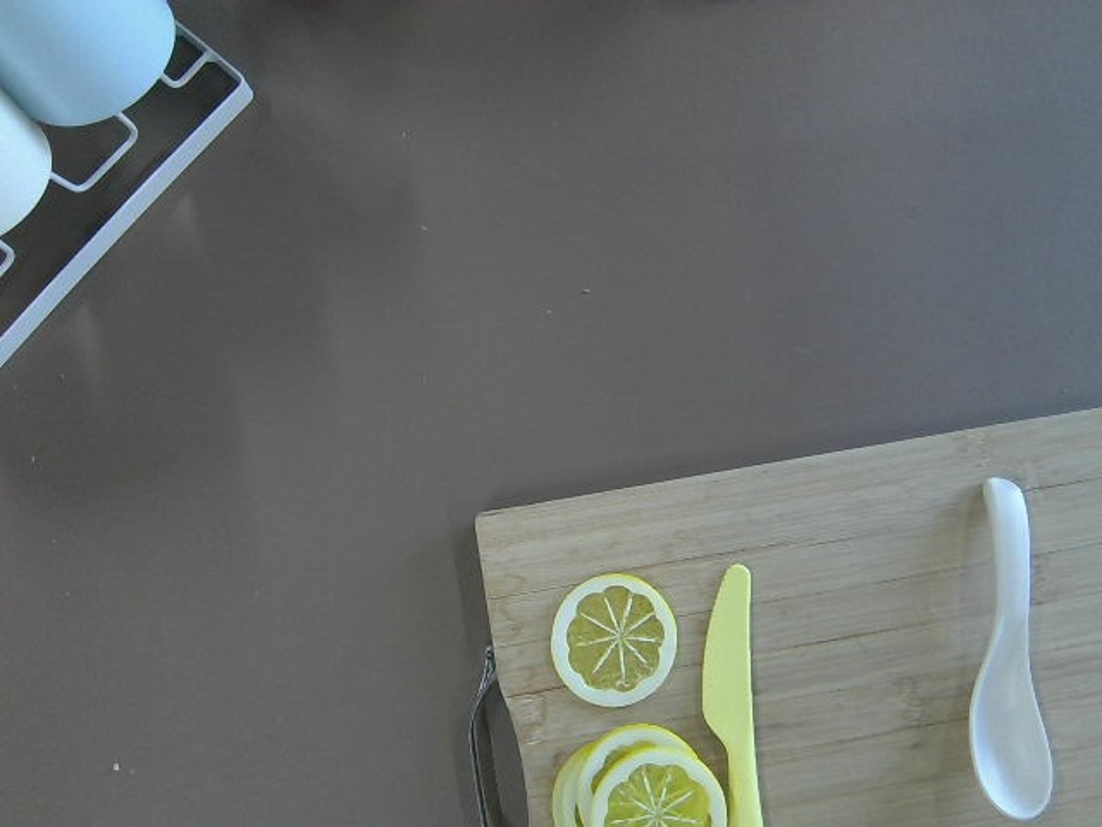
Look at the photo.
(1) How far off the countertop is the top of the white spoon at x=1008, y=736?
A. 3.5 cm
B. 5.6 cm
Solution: A
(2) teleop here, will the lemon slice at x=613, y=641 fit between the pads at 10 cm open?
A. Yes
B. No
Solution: A
